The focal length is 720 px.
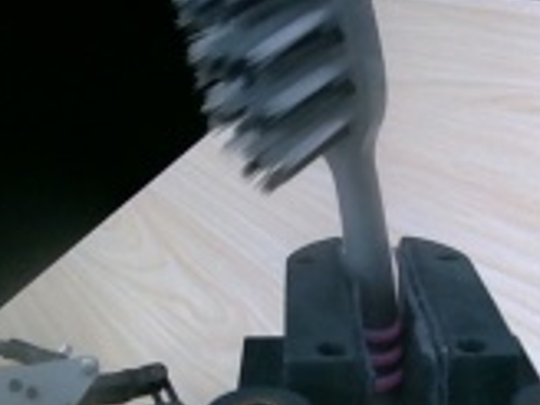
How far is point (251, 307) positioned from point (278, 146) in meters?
0.378

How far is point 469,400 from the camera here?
7.6 centimetres

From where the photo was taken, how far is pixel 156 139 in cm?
134.4

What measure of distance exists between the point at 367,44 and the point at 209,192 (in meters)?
0.503

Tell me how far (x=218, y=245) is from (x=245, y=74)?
1.458 feet

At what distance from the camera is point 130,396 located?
0.352 m

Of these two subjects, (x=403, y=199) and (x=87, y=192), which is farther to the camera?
(x=87, y=192)

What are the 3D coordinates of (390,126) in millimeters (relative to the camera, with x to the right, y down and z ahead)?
(89, -55, 528)

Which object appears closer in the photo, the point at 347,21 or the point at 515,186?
the point at 347,21

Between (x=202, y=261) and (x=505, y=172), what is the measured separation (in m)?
0.217

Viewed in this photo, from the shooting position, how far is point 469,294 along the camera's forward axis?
0.089 m

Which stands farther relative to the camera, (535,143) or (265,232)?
(265,232)

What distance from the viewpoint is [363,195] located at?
0.089m

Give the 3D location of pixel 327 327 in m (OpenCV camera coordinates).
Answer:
(0.007, 0.015, 0.082)

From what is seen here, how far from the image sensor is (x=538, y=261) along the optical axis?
372mm

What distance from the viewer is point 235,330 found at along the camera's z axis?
1.457 feet

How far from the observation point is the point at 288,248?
1.575 feet

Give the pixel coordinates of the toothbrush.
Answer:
(370,357)
